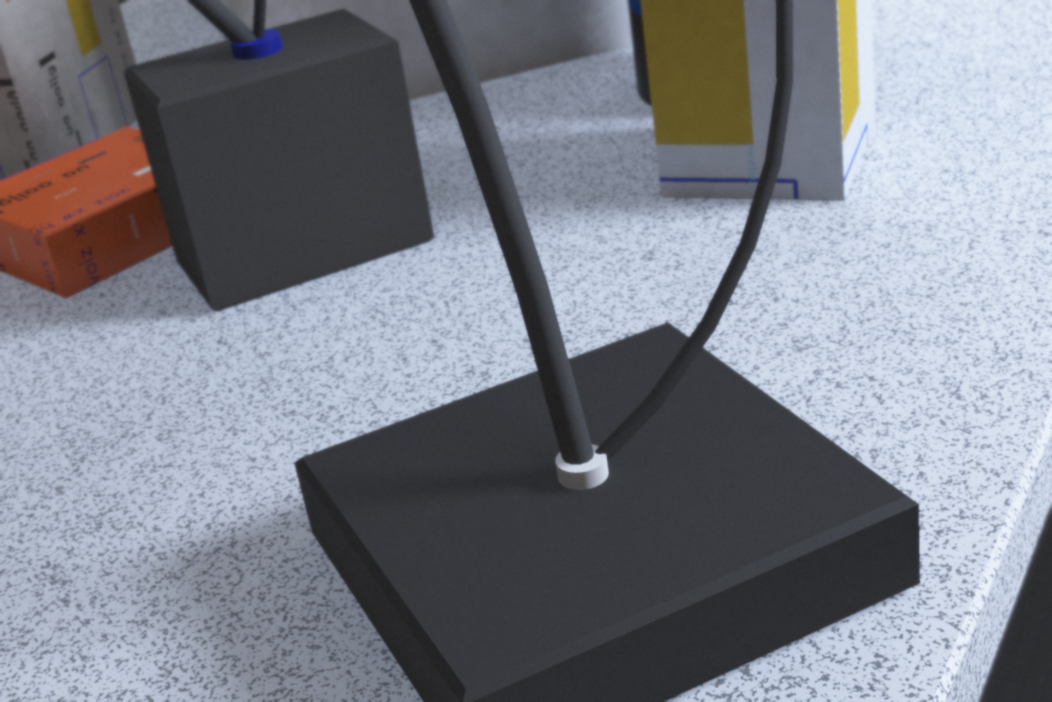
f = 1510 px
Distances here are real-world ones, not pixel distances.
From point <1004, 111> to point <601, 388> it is 27.4 centimetres.
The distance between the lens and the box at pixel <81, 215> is 55.8 centimetres.
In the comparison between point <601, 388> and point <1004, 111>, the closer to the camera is point <601, 388>.
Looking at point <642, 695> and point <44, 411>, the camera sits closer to point <642, 695>.
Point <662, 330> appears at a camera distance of 42.2 centimetres.
